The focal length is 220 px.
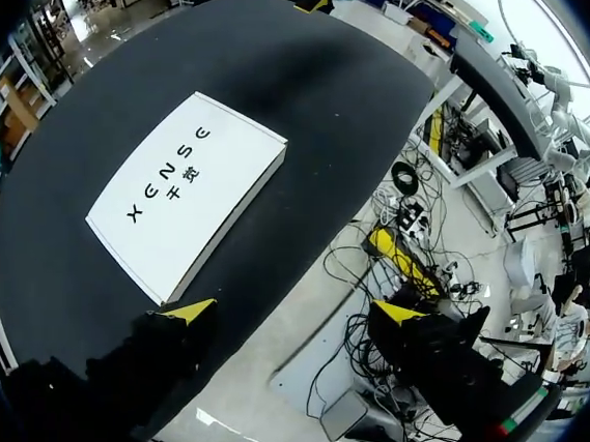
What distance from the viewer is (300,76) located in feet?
0.953

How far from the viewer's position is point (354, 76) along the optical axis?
312 millimetres

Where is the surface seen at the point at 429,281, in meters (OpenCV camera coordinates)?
(0.748, 0.330, 1.017)

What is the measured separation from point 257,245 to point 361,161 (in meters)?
0.166

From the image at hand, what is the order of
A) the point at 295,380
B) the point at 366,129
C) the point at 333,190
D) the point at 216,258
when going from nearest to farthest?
the point at 216,258 < the point at 333,190 < the point at 366,129 < the point at 295,380

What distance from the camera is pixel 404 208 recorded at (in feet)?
3.612

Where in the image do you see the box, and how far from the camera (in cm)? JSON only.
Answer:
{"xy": [185, 189], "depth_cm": 18.3}

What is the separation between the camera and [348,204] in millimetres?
249

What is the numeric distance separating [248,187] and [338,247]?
839 millimetres

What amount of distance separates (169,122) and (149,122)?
7.7cm

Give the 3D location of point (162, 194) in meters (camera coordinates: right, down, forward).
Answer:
(-0.125, -0.026, 0.179)

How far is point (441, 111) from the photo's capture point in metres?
1.422

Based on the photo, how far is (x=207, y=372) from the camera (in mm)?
179

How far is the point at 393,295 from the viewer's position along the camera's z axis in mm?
903

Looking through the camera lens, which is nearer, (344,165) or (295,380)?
(344,165)

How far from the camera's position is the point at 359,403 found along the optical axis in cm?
63.5

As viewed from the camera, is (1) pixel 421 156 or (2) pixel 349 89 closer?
(2) pixel 349 89

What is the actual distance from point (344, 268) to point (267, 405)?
0.745 meters
